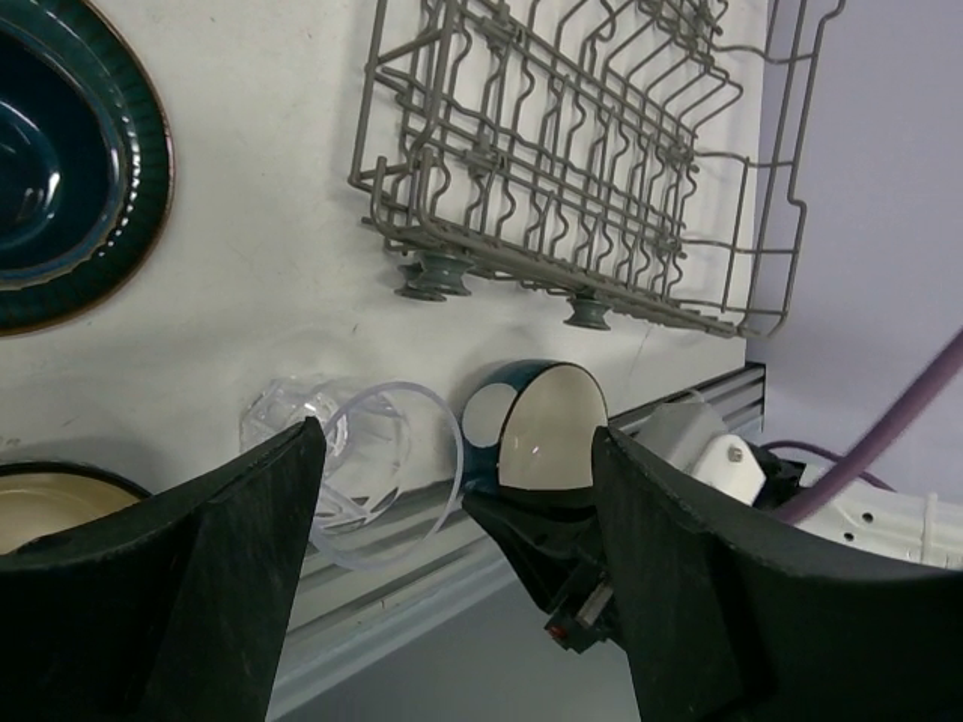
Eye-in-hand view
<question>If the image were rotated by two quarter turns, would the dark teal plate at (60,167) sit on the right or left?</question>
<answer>right</answer>
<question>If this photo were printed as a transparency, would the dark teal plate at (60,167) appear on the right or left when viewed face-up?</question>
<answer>left</answer>
